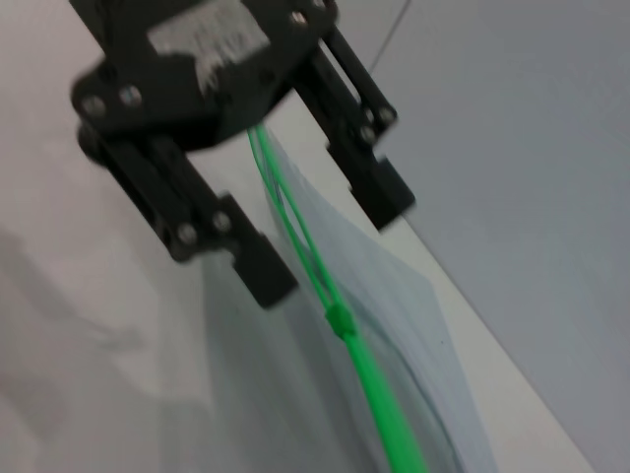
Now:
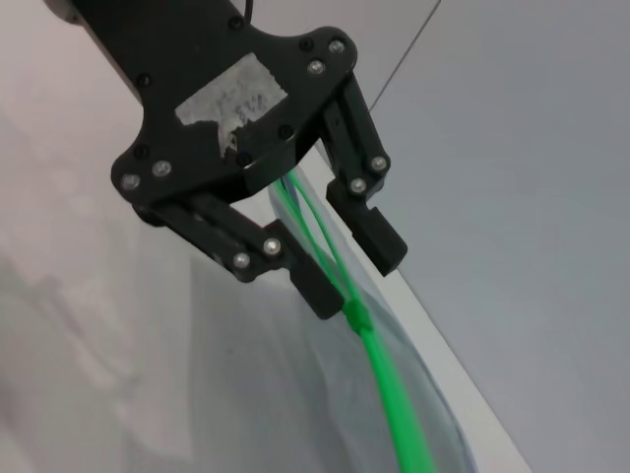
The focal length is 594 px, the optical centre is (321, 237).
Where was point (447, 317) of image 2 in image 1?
[460, 272]
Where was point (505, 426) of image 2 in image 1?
[524, 380]
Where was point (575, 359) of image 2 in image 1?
[597, 305]
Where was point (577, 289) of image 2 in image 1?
[597, 231]
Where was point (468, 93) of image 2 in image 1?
[475, 31]
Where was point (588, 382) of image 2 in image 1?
[611, 329]
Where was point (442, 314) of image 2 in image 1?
[454, 269]
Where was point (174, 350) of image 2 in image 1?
[172, 306]
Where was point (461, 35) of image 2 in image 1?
out of view
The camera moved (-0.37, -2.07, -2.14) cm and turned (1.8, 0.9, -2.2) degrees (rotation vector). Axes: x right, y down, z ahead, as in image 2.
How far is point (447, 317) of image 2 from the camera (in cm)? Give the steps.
Same point in image 1: (460, 272)
Lens distortion: small
Corrected for the turn = (460, 272) rotated by (-1.8, -0.9, 2.2) degrees = (449, 296)
Disparity in y = 296 - 317 = -21 px
Pixels from centre = 296 - 237 = 59 px
Depth = (focal length * move down - pixels from centre * move ahead) / disparity = (594 * (-2.07) - 59 * (-2.14)) / (-21) = (-1229.58 - (-126.26)) / (-21) = -1103.32 / (-21) = 52.5 cm
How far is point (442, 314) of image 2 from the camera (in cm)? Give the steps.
Same point in image 1: (454, 269)
Lens distortion: small
Corrected for the turn = (454, 269) rotated by (-1.8, -0.9, 2.2) degrees = (443, 293)
Disparity in y = 293 - 314 = -21 px
Pixels from centre = 293 - 237 = 56 px
Depth = (focal length * move down - pixels from centre * move ahead) / disparity = (594 * (-2.07) - 56 * (-2.14)) / (-21) = (-1229.58 - (-119.84)) / (-21) = -1109.74 / (-21) = 52.8 cm
